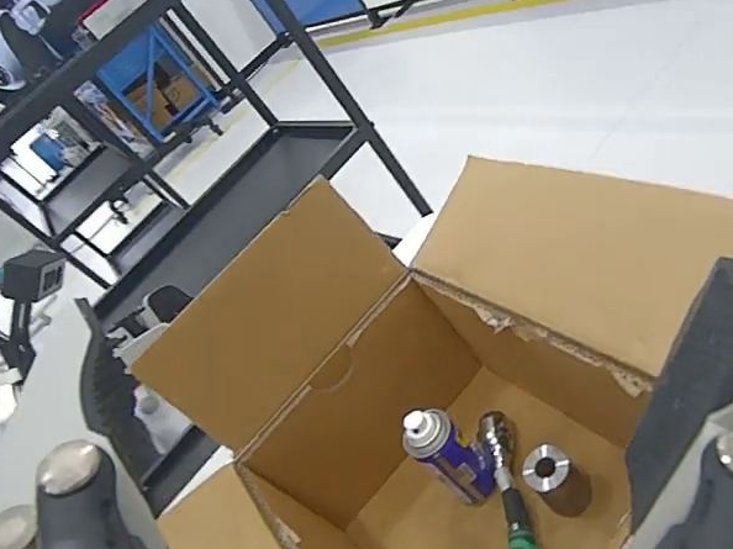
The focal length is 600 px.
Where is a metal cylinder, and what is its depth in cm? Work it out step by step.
Position in the image: (550, 475)
Edge pixels: (530, 453), (585, 508)
Size in the image = √((585 - 530)² + (508 - 453)²) = 78 px
Actual size ≈ 6.0 cm
Distance from the camera = focal length · actual size / size in the image = 600 · 6.0 / 78 = 46.2 cm
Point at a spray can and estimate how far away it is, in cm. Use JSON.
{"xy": [434, 443], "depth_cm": 46.1}
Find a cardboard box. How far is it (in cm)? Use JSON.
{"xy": [544, 299], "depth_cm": 42.8}
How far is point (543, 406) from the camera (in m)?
0.56
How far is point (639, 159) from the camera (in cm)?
177.6
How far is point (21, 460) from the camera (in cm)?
8.4
